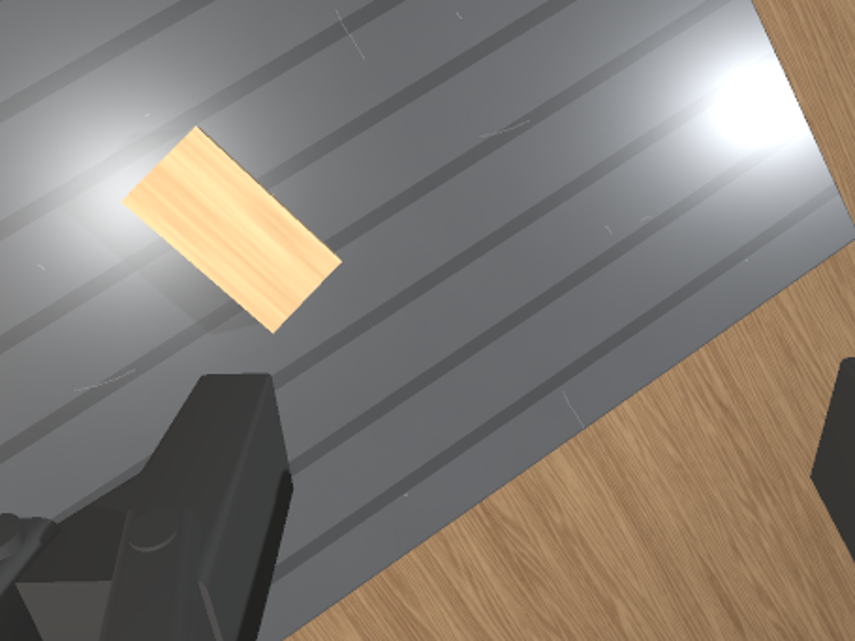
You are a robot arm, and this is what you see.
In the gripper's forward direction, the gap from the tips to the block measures 19.7 cm.
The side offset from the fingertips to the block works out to 10.2 cm to the left.
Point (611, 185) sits 37.4 cm from the camera.
